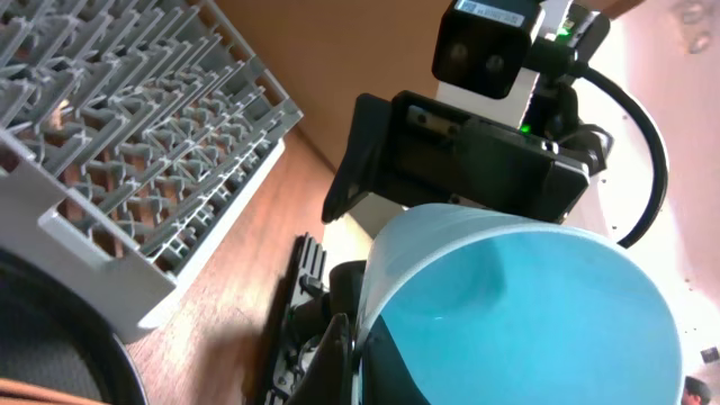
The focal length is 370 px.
Point (115, 290) is how far from the camera?
a. 617 mm b. 310 mm
Answer: b
Less than 200 mm from the camera: is that where point (37, 379) is?
a. Yes b. No
Answer: b
Give me the direct distance from point (115, 290) to point (167, 57).
a. 378 mm b. 179 mm c. 84 mm
Answer: a
What's the difference between how far point (209, 273) is and how far point (70, 381) is from the camera?
a. 178 mm b. 101 mm
Answer: a
Hey, which is nearer the camera, point (167, 57) or point (98, 179)?
a. point (167, 57) b. point (98, 179)
Answer: b
